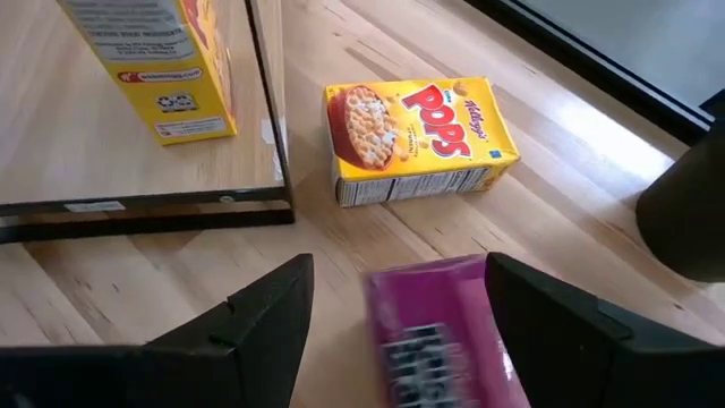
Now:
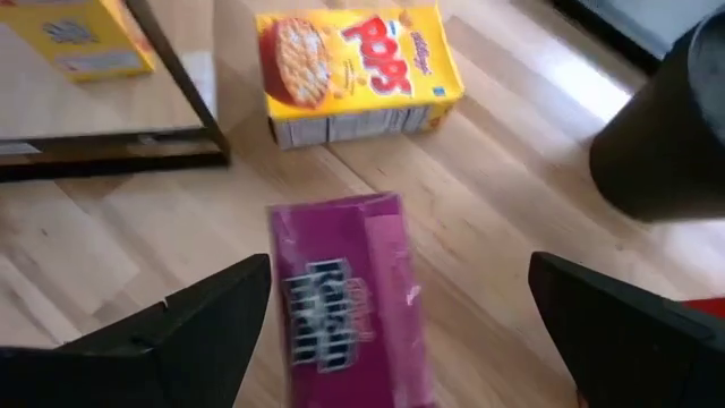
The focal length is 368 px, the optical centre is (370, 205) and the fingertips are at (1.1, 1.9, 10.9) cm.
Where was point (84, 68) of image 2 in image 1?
[176, 133]
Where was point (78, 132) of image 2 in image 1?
[165, 191]
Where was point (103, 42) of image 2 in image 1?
[201, 111]
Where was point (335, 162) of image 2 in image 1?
[393, 220]
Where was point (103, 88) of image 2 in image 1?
[188, 152]
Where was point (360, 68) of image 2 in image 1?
[422, 133]
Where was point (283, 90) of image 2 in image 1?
[353, 153]
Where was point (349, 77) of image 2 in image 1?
[412, 141]
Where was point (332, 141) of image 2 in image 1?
[391, 199]
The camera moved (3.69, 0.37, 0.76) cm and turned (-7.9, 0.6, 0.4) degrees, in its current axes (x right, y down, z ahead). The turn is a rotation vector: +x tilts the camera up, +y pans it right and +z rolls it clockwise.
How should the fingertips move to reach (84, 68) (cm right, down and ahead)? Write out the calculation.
Same point in image 1: (176, 133)
Lens distortion: small
With the camera's turn undone = (176, 133) rotated by (7.9, -0.6, -0.4) degrees = (163, 79)
Disparity in x = 163 − 84 = 79 px
Pixels from centre = 163 − 370 = -207 px
Depth = (focal length × move right − pixels from centre × move ahead) / disparity = (368 × 3.69 − (-207) × 0.76) / 79 = (1357.92 − (-157.32)) / 79 = 1515.24 / 79 = 19.2 cm
Right of the camera ≈ -15.2 cm
Down from the camera ≈ -7.2 cm
Offset = (right, down, depth) − fingertips = (-15.2, -7.2, 19.2) − (1.1, 1.9, 10.9) = (-16.3, -9.1, 8.3) cm
Would closing now pinch that exact spot? no
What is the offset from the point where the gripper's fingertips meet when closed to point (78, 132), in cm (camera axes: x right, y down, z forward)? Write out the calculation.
Same point in image 1: (165, 191)
Lens distortion: small
With the camera's turn undone = (165, 191) rotated by (7.9, -0.6, -0.4) degrees = (157, 141)
Disparity in x = 157 − 78 = 79 px
Pixels from centre = 157 − 370 = -213 px
Depth = (focal length × move right − pixels from centre × move ahead) / disparity = (368 × 3.69 − (-213) × 0.76) / 79 = (1357.92 − (-161.88)) / 79 = 1519.8 / 79 = 19.2 cm
Right of the camera ≈ -15.5 cm
Down from the camera ≈ -3.9 cm
Offset = (right, down, depth) − fingertips = (-15.5, -3.9, 19.2) − (1.1, 1.9, 10.9) = (-16.6, -5.8, 8.3) cm
Would closing now pinch that exact spot? no
